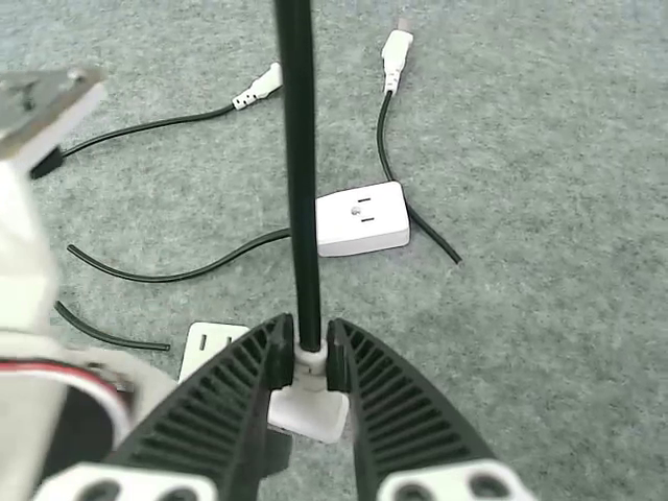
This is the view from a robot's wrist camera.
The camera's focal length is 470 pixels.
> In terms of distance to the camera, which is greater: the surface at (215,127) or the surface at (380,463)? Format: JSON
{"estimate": "surface at (215,127)"}
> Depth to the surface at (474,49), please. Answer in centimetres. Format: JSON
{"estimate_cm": 31.8}
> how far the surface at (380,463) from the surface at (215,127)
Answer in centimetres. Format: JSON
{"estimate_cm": 26.5}
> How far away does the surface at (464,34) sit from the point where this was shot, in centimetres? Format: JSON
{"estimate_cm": 32.5}
